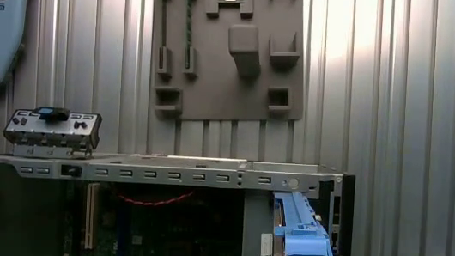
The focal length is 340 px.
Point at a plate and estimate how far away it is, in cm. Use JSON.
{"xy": [222, 100], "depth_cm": 47.3}
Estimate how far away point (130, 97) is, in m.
0.48
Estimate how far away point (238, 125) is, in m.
0.48
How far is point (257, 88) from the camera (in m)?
0.47
